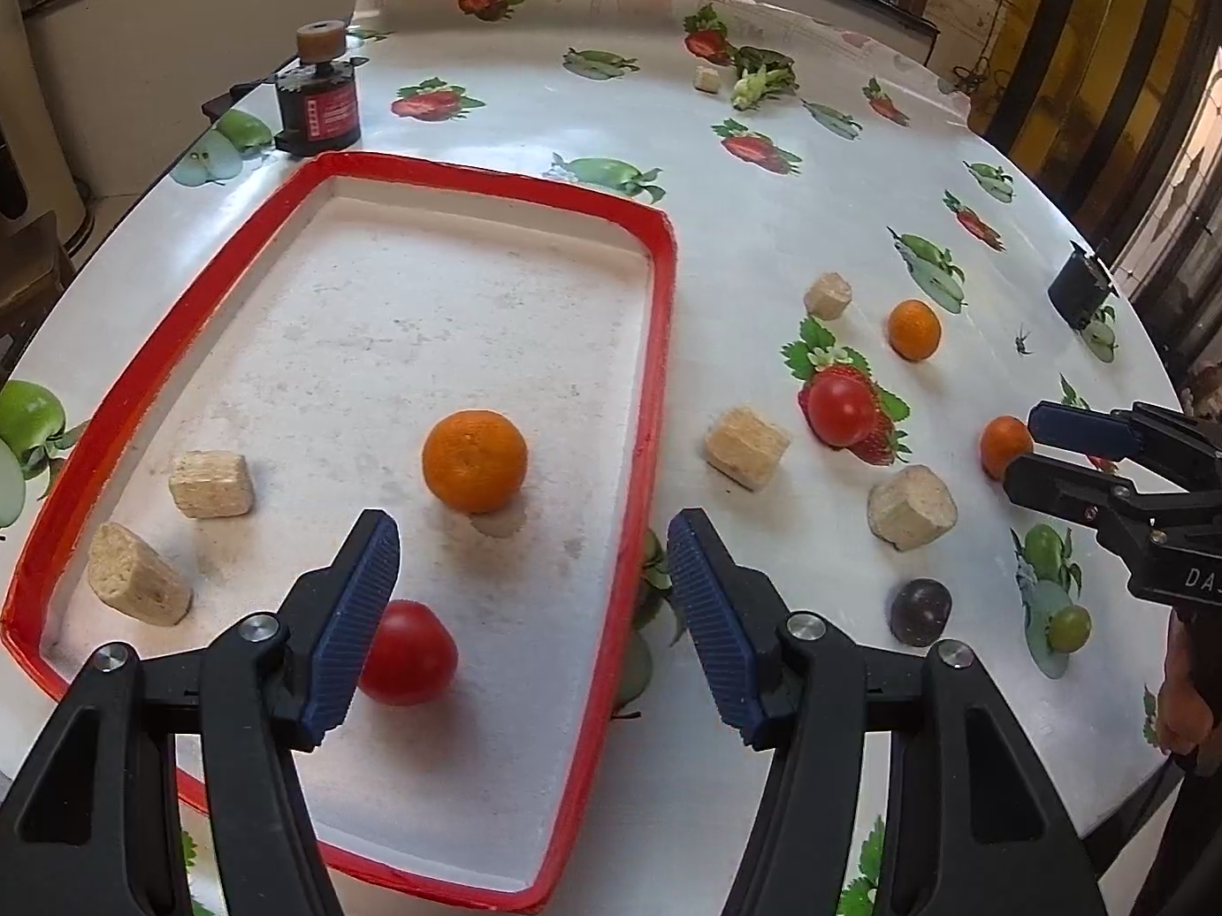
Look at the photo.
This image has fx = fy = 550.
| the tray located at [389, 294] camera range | 25.4 centimeters |
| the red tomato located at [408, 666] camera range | 13.3 centimeters |
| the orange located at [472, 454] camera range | 17.3 centimeters |
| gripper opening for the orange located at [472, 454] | 3.5 centimeters |
